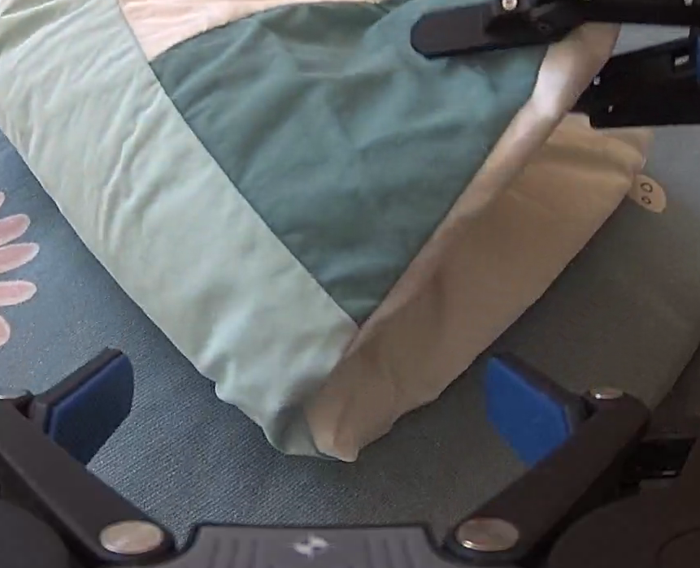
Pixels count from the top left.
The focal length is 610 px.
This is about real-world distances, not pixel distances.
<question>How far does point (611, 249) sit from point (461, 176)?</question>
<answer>approximately 16.1 centimetres</answer>
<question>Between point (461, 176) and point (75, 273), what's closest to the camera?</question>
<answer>point (461, 176)</answer>
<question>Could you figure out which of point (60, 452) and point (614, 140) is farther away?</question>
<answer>point (614, 140)</answer>
